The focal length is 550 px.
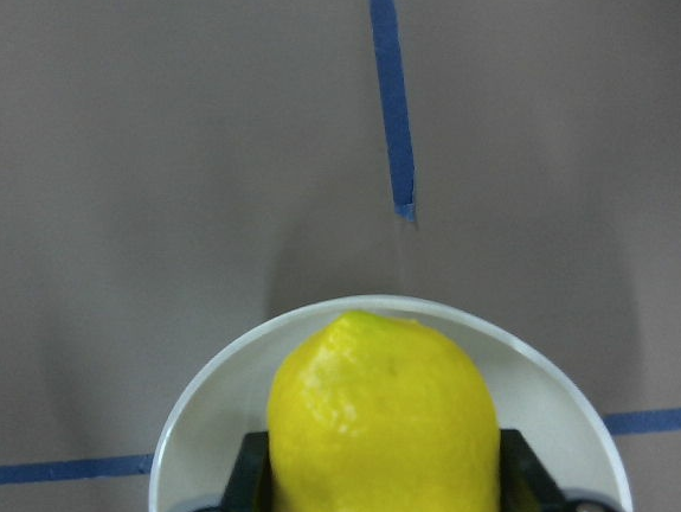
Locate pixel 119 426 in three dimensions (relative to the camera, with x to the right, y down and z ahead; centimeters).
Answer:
(-10.3, 7.9, 25.4)

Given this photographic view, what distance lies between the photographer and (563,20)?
0.203 m

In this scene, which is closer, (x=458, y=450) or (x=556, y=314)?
(x=458, y=450)

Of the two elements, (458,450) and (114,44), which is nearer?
(458,450)

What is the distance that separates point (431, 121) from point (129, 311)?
153 millimetres

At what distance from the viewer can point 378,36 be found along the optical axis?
21.2 cm

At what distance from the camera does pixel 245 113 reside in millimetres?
223

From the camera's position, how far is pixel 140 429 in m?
0.254

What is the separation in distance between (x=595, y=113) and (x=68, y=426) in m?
0.266

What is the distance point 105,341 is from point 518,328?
180 millimetres

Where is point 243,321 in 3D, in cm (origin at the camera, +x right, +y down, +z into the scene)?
(-4.2, 2.8, 23.8)

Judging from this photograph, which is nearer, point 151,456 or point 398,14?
point 398,14

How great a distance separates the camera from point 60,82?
9.03 inches

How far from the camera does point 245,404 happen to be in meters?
0.207

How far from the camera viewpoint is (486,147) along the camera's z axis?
21.4 cm

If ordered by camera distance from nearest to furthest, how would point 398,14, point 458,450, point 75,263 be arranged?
point 458,450 → point 398,14 → point 75,263

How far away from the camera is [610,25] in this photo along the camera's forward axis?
0.663ft

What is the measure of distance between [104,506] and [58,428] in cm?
4.4

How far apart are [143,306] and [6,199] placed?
76 mm

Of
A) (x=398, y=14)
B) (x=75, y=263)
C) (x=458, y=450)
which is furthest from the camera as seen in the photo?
(x=75, y=263)

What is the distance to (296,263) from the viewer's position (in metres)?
0.231

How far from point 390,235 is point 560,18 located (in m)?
0.102

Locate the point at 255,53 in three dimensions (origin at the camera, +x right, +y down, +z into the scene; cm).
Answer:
(-3.4, -8.0, 21.8)
